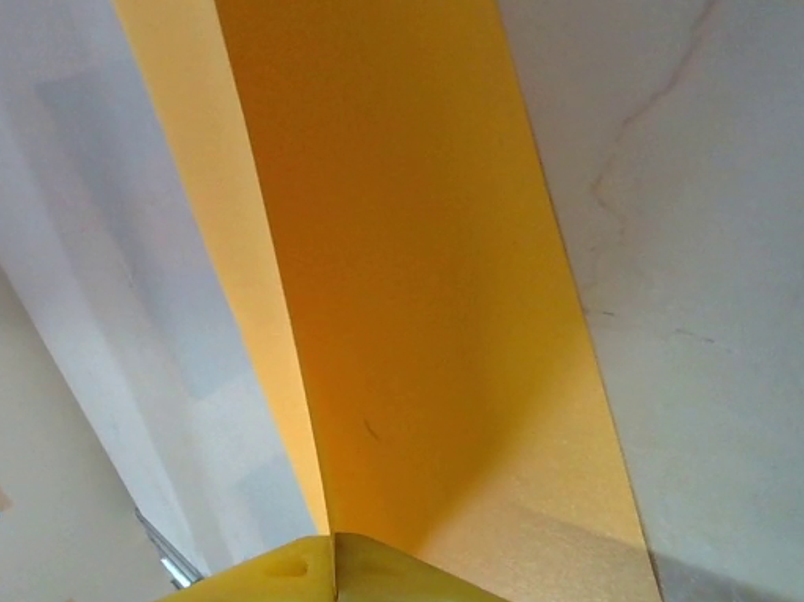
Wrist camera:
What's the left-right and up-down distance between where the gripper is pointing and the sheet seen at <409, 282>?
1 cm right and 4 cm up.
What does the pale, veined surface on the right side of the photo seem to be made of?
Marble or marble-look stone
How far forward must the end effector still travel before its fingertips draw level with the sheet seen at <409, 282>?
About 2 cm.
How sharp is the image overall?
The image is rather soft and grainy, with little fine detail.
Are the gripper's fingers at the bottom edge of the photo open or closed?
The gripper looks closed, with its two fingertips meeting.
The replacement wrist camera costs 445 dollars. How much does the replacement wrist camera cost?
The replacement wrist camera costs 445 dollars.
